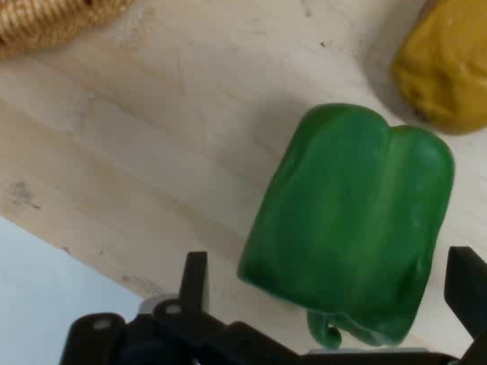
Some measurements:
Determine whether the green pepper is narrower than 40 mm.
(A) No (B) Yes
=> (A) No
